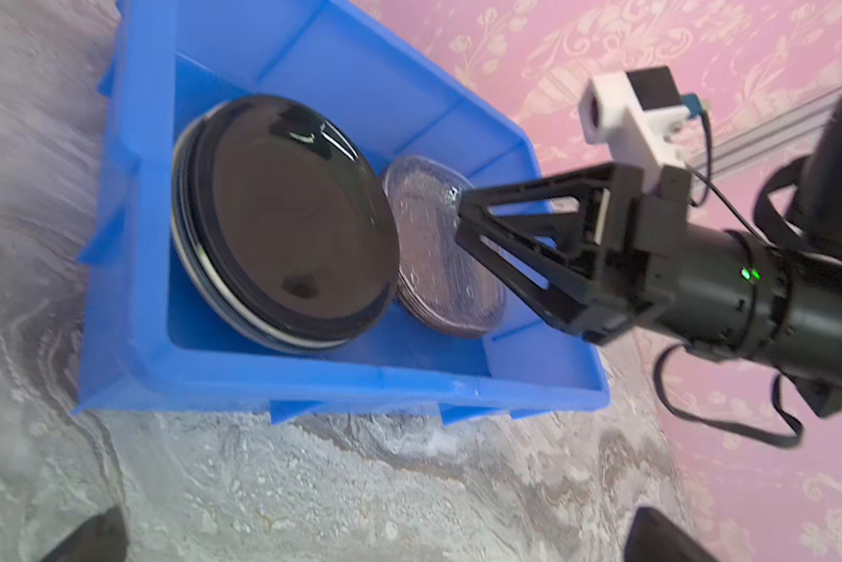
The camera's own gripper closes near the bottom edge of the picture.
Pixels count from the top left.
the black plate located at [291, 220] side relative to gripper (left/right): Left
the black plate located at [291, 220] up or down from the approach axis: Down
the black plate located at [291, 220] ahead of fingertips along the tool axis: 22.2 centimeters
